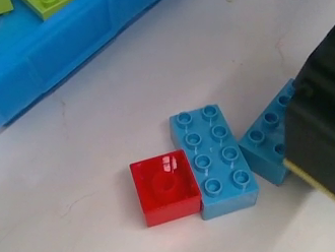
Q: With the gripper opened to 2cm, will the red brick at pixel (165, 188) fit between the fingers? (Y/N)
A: N
